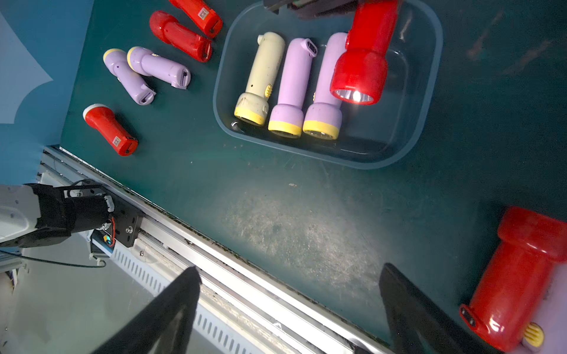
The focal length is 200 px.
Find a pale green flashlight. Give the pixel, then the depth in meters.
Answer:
(260, 80), 0.278 meters

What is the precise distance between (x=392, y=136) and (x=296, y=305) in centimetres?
24.8

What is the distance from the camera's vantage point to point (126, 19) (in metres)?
0.442

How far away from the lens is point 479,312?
18.8cm

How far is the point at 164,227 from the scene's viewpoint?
369 millimetres

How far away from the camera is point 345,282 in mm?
259

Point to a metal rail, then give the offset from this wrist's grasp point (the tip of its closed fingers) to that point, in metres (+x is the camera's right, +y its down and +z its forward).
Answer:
(220, 254), offset (-0.103, 0.080, 0.228)

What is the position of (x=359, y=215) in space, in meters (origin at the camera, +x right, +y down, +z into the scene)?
(0.100, 0.057, 0.258)

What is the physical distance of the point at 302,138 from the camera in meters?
0.288

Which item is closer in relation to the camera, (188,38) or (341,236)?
(341,236)

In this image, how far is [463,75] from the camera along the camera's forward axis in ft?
0.753

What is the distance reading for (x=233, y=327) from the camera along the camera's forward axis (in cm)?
30.5

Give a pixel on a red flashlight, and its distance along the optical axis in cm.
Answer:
(365, 58), 17.0 cm

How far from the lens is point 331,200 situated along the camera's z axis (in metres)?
0.271

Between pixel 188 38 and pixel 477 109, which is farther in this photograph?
pixel 188 38

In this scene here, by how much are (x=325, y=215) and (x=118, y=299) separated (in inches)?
17.53

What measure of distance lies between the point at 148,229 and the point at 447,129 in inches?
19.63

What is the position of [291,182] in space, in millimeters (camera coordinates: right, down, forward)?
(13, 19, 291)

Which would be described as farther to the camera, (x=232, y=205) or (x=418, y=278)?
(x=232, y=205)

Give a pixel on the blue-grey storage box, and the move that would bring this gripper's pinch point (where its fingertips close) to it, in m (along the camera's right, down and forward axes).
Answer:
(430, 92), offset (0.136, -0.116, 0.088)

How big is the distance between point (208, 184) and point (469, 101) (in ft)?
1.222
